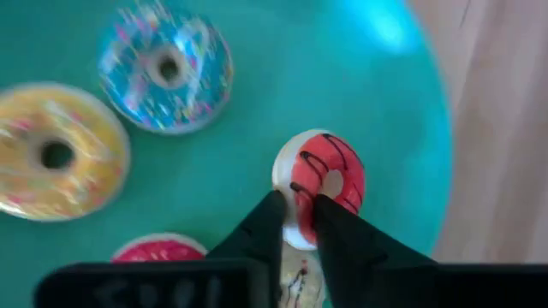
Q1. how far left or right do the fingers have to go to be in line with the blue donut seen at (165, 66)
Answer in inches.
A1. Around 2.4 in to the left.

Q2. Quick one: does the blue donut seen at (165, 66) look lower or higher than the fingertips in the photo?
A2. In the photo, the blue donut seen at (165, 66) appears higher than the fingertips.

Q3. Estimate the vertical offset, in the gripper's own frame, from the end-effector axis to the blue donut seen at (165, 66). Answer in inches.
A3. Shift 2.0 in up.

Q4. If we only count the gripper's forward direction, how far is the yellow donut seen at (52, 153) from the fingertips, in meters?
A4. Around 0.010 m to go.

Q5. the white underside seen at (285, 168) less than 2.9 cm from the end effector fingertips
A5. yes

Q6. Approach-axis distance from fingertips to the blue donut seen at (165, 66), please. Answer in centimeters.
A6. Approximately 3.4 cm.

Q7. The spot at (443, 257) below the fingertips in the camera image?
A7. Yes.

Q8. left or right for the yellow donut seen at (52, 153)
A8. I'm going with left.

